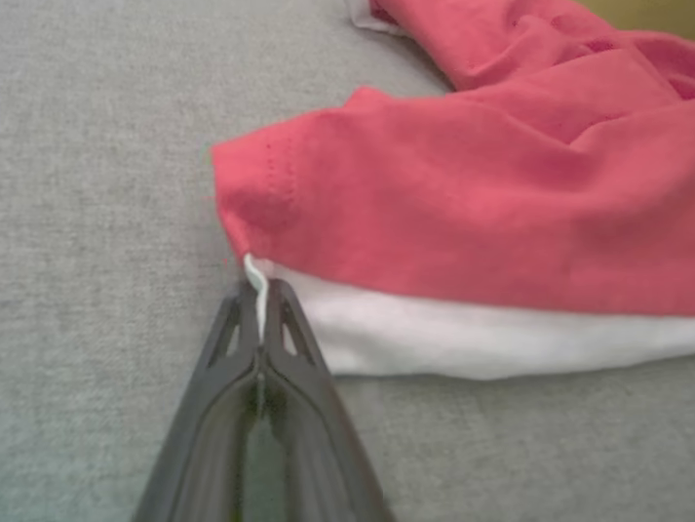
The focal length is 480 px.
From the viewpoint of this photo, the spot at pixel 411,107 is 0.13m away.
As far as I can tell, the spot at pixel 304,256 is 0.11m from the camera.
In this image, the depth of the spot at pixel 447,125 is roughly 0.13m.
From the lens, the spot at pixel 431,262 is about 0.12m away.
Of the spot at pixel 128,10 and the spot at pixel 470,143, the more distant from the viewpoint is the spot at pixel 128,10.
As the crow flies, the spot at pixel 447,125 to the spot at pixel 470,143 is 0.01m.
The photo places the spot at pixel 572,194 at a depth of 0.15m.
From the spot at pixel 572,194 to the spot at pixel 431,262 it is 0.05m.
